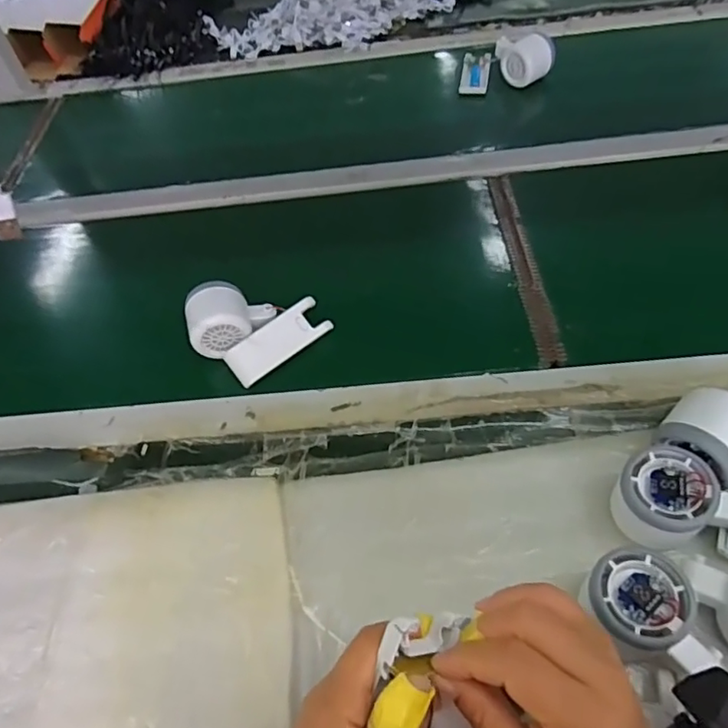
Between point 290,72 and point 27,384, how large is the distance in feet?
2.032

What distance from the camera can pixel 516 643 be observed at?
25.4 cm

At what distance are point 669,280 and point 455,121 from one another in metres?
0.361

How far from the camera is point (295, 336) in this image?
534 millimetres

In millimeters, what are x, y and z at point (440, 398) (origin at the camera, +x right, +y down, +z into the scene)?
(67, 31, 488)

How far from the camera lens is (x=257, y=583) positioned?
0.401 m

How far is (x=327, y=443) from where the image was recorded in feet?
1.562

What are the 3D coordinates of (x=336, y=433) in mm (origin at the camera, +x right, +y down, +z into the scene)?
(-24, 60, 480)

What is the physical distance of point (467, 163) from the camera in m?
0.713

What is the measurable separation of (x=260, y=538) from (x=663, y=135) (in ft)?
2.221

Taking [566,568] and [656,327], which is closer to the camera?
[566,568]

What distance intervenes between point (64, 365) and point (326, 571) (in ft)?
1.651

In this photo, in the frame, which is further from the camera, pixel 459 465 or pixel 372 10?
pixel 372 10

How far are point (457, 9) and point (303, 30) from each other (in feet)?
0.916

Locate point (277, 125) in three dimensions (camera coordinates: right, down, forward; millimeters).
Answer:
(-130, -359, 837)

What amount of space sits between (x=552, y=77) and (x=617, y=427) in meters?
0.610

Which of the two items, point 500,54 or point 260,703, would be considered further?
point 500,54

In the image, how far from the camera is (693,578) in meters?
0.356

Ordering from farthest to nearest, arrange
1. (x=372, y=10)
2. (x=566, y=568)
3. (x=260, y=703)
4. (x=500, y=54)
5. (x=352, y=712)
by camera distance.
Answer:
(x=372, y=10) > (x=500, y=54) > (x=566, y=568) > (x=260, y=703) > (x=352, y=712)

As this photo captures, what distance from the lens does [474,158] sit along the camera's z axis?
2.351 ft

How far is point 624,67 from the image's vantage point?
0.850 metres

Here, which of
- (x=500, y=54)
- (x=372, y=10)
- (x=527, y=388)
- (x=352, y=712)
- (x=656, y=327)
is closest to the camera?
(x=352, y=712)

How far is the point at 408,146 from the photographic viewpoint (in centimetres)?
78.7
